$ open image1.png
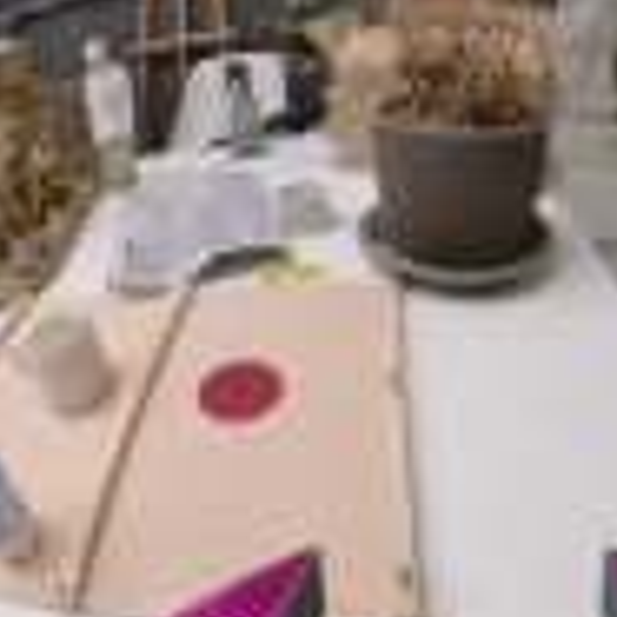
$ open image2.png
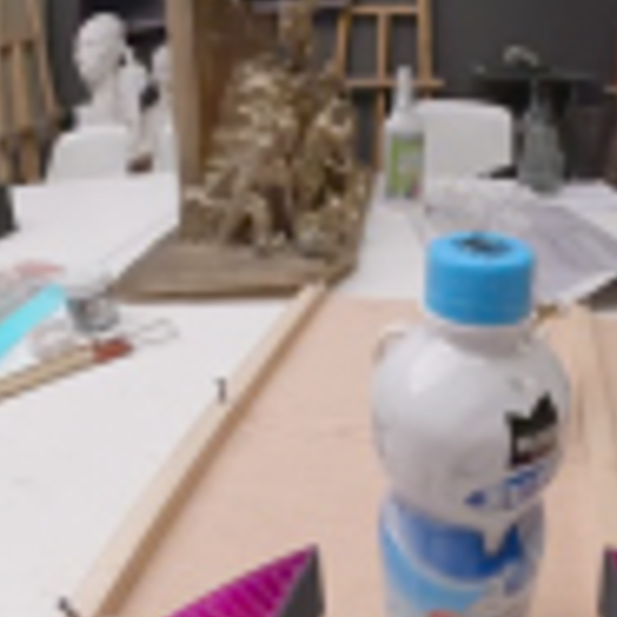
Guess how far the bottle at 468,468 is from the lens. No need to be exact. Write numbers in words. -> fifteen centimetres
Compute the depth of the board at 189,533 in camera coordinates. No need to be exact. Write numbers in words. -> thirty-four centimetres
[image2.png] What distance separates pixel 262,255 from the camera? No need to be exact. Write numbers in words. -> sixty-seven centimetres
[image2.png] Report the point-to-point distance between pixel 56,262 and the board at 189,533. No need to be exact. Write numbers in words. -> sixty-five centimetres
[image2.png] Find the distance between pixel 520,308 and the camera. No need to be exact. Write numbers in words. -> fifteen centimetres
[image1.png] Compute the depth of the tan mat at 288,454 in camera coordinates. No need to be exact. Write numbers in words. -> fifty-two centimetres
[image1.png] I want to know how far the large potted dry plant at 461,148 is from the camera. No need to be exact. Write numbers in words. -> sixty-two centimetres
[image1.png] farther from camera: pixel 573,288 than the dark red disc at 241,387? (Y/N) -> Y
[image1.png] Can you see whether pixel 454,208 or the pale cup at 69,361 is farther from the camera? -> pixel 454,208
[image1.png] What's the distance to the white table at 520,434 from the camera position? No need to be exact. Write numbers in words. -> fifty centimetres
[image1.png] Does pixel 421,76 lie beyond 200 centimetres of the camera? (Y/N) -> N
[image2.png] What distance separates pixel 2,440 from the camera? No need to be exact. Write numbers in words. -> forty-four centimetres
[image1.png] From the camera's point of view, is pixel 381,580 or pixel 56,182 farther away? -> pixel 56,182
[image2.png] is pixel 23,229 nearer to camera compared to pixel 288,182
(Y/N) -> N
